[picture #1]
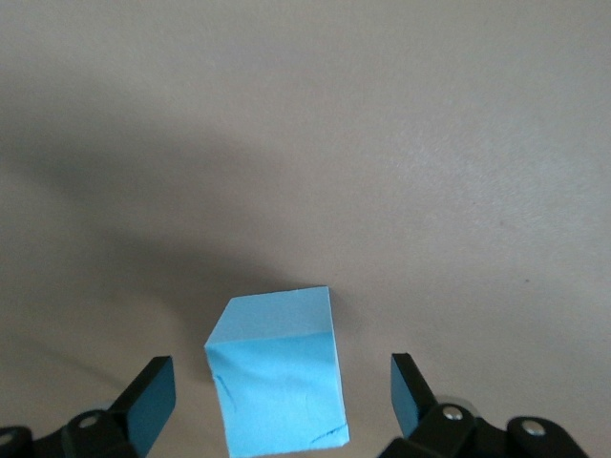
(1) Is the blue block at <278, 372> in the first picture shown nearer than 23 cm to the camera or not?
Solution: yes
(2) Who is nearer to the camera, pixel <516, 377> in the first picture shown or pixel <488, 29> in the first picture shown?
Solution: pixel <488, 29> in the first picture shown
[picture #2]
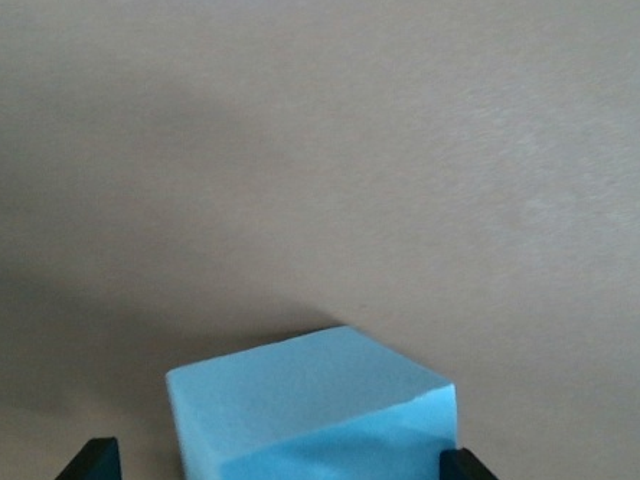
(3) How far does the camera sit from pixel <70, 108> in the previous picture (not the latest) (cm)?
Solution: approx. 20.0 cm
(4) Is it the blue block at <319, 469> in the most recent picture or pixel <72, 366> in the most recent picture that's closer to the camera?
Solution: the blue block at <319, 469> in the most recent picture
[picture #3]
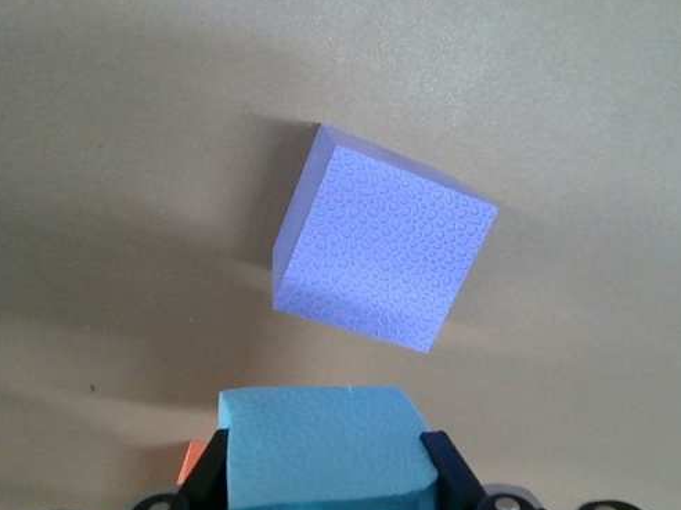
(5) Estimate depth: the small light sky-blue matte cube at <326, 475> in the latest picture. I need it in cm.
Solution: approx. 13.2 cm
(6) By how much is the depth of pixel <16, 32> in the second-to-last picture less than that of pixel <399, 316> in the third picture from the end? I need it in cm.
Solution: 5.9 cm
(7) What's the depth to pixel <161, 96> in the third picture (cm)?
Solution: approx. 20.4 cm
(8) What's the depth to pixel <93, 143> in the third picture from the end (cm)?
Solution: approx. 20.3 cm
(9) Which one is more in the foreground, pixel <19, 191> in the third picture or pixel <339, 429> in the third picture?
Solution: pixel <339, 429> in the third picture
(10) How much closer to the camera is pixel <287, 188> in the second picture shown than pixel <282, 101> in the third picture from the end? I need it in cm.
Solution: 2.6 cm
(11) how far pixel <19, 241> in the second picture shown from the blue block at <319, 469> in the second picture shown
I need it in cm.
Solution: approx. 11.5 cm
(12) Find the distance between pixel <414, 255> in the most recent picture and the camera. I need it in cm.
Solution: approx. 17.3 cm
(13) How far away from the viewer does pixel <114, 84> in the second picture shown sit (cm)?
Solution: approx. 16.4 cm
